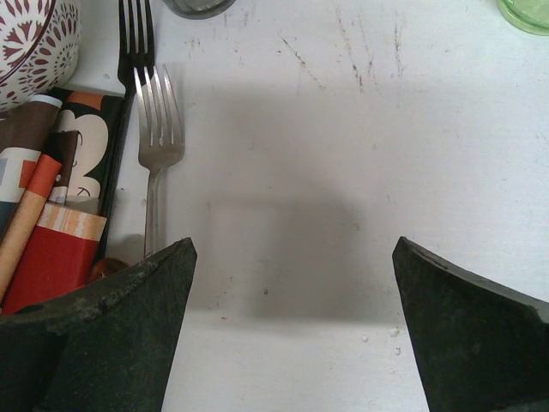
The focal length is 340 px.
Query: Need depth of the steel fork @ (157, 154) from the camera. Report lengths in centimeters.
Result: 19.2
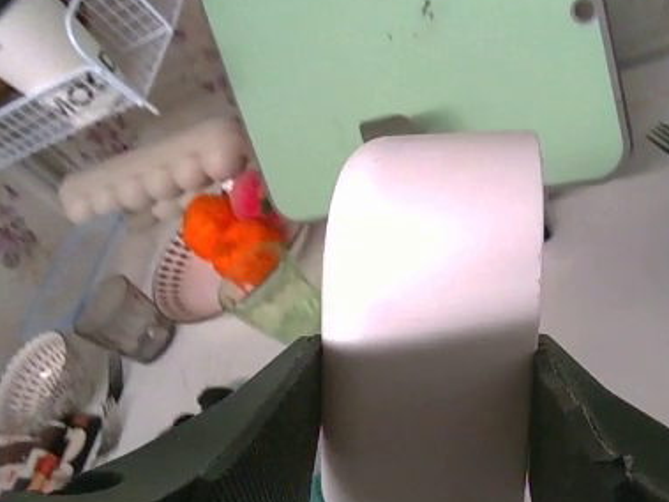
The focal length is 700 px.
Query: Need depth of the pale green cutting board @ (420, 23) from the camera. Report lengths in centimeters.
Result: 51.7
